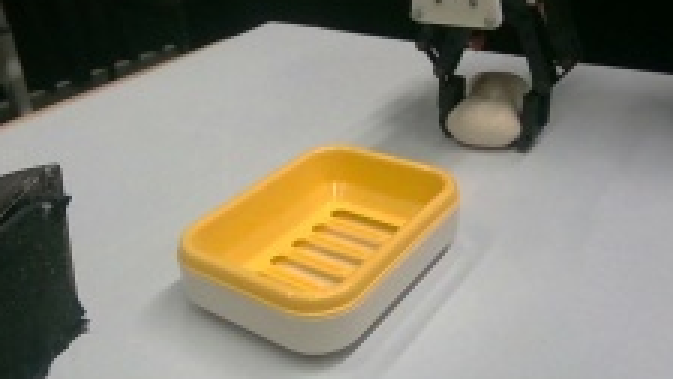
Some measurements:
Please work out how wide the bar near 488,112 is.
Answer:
I'd put it at 46 mm.
